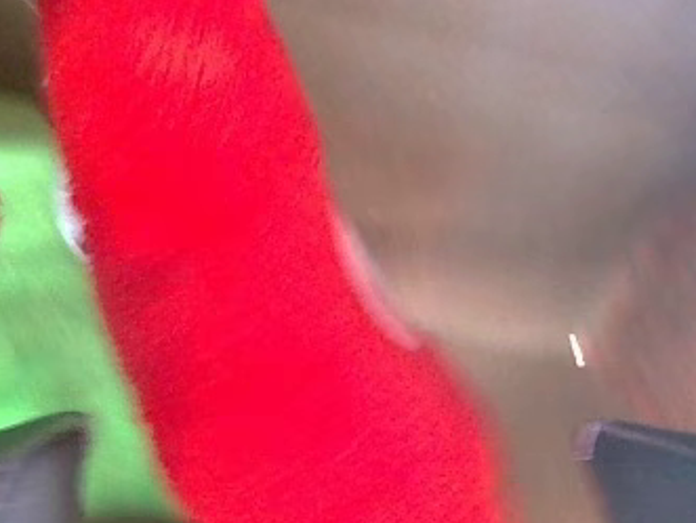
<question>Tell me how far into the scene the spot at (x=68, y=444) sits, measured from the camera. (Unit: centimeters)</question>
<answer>10.1 centimeters.</answer>
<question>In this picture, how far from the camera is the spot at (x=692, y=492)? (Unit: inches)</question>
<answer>3.5 inches, roughly.</answer>
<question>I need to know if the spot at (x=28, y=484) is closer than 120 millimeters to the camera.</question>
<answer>yes</answer>
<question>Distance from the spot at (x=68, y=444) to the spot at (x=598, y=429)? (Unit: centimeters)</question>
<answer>Close to 6.9 centimeters.</answer>
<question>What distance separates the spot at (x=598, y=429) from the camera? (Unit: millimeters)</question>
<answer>About 113 millimeters from the camera.</answer>
